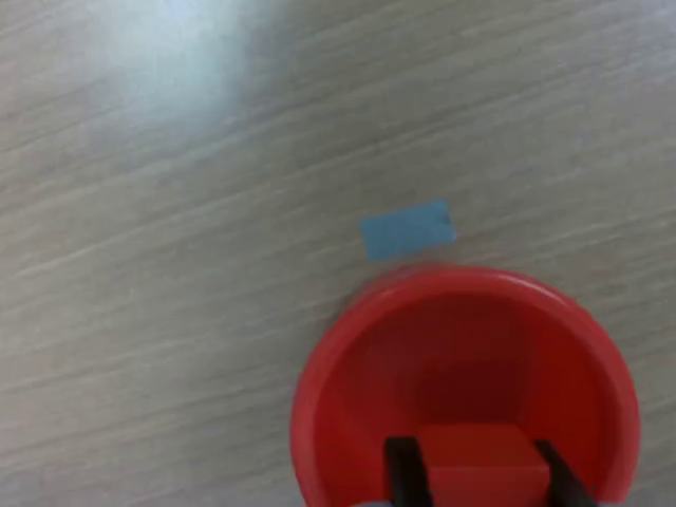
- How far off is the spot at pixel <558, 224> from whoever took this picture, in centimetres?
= 24.4
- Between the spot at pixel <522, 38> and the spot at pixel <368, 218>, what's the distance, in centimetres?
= 8.5
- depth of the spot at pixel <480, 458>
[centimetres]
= 13.7
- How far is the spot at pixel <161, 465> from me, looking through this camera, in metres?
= 0.259
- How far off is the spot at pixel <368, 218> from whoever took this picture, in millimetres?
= 245
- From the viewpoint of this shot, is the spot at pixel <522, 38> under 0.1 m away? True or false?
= False
